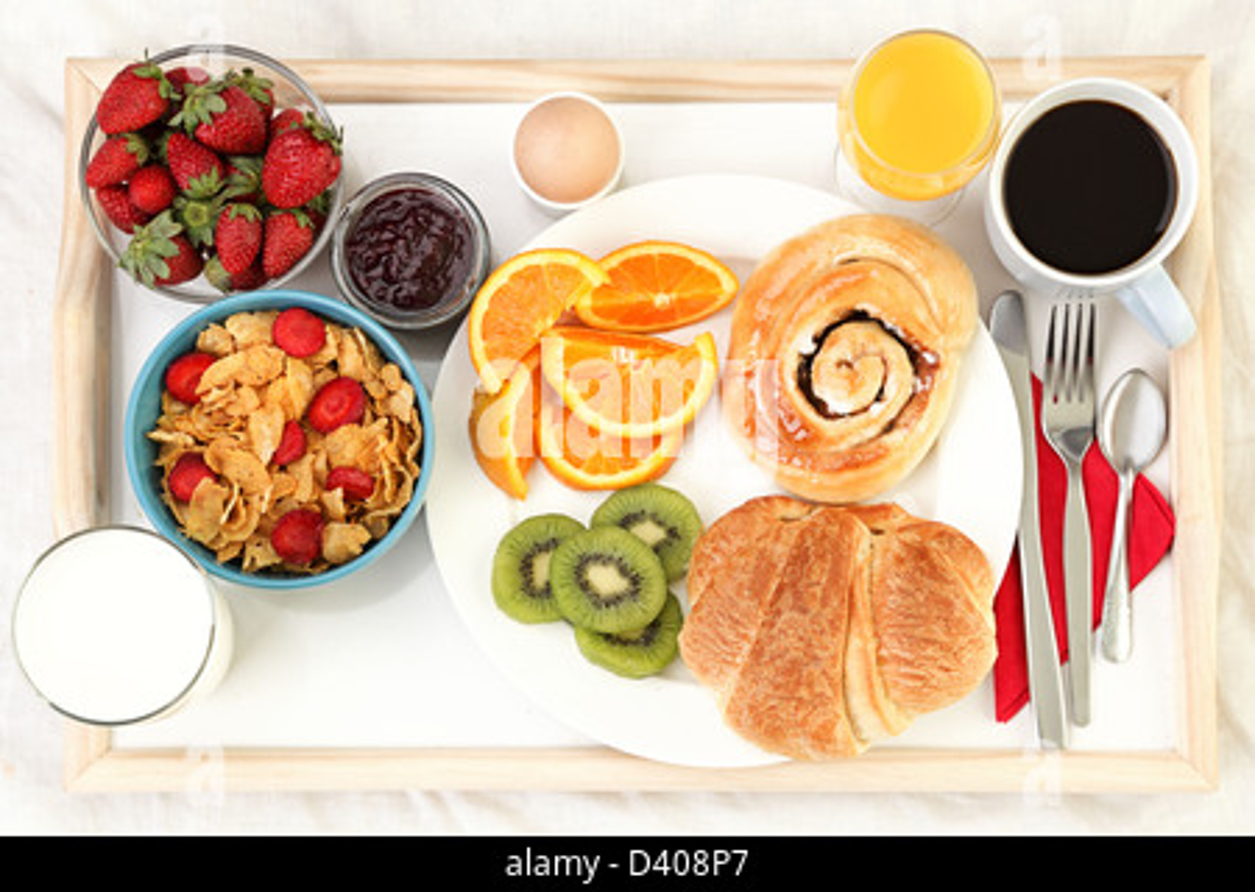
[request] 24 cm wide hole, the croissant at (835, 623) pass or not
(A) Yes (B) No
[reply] A
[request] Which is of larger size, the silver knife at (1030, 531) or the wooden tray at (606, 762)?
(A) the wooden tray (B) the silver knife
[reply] A
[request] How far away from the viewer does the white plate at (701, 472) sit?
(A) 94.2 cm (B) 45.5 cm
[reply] A
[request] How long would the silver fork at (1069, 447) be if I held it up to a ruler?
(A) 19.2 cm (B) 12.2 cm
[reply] A
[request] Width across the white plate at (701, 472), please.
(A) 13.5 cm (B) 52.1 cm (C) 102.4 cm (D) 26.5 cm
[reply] D
